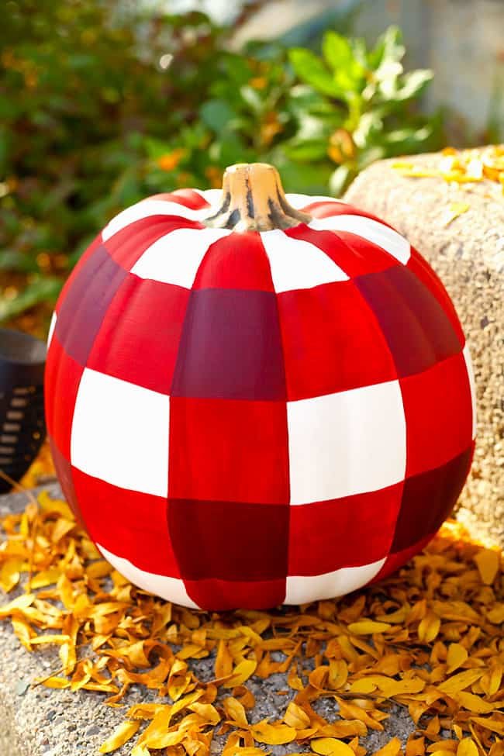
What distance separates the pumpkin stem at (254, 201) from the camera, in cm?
About 86.9 centimetres.
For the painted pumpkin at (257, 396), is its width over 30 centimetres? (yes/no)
No
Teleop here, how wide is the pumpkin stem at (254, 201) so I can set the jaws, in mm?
Approximately 56 millimetres.
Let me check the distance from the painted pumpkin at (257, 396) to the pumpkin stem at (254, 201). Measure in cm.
About 13.5 centimetres.
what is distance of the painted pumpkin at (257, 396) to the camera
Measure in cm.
80.9 centimetres from the camera.
